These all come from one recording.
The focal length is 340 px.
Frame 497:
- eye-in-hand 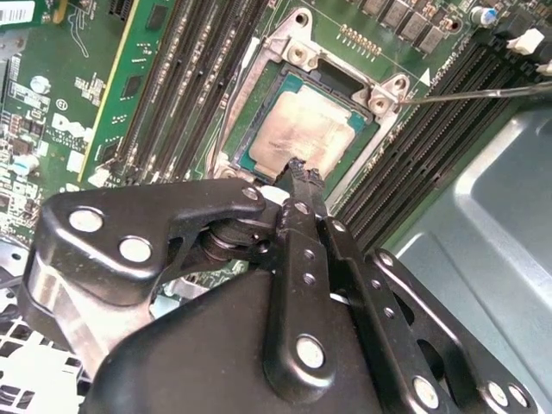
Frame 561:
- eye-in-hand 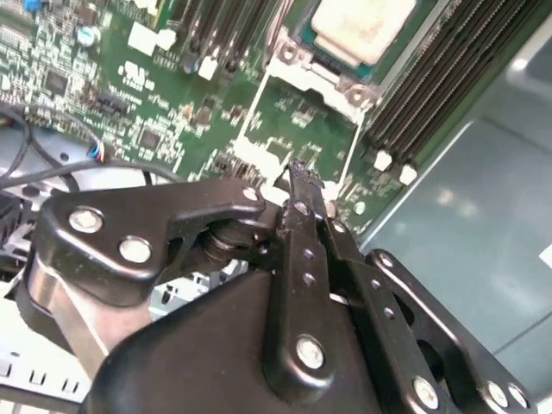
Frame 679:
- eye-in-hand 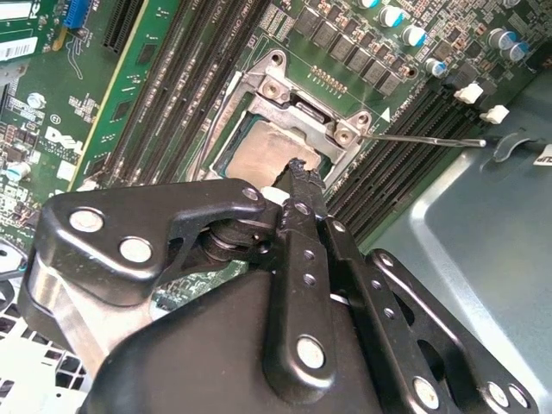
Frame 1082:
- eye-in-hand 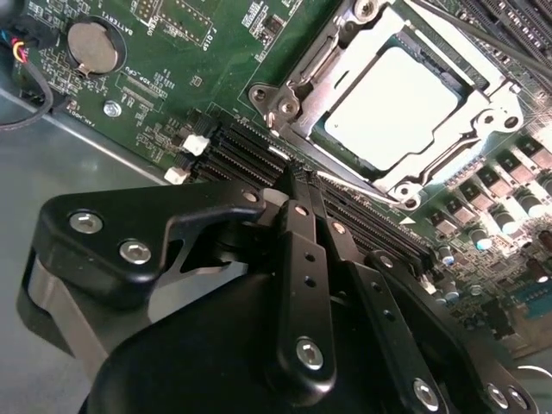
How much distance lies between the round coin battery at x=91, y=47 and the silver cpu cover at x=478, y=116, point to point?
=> 16.0 cm.
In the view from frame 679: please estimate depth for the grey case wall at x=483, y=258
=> 16.3 cm.
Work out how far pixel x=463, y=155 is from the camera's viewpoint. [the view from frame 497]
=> 18.7 cm.
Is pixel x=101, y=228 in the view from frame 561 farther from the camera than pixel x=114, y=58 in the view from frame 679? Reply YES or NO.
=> NO.
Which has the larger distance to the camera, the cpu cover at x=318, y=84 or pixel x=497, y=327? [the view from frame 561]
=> The cpu cover at x=318, y=84.
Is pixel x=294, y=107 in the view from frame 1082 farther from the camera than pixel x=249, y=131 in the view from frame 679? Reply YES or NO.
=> NO.
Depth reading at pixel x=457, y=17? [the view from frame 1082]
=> 12.4 cm.
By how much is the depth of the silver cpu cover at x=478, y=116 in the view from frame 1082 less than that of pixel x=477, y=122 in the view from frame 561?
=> 6.2 cm.
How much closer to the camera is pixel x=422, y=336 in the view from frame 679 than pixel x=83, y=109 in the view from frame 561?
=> 10.3 cm.
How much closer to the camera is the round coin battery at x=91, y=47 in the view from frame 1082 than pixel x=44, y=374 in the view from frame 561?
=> 6.5 cm.
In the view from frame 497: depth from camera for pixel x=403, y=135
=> 17.5 cm.
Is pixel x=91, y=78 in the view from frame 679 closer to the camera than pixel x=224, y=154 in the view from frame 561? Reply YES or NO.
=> YES.
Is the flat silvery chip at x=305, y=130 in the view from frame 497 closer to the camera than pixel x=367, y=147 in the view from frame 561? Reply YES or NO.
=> YES.
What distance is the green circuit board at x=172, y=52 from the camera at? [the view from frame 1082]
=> 14.1 cm.
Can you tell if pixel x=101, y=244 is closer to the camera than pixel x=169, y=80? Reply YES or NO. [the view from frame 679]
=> YES.
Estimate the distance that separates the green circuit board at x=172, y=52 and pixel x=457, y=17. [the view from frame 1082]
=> 11.0 cm.
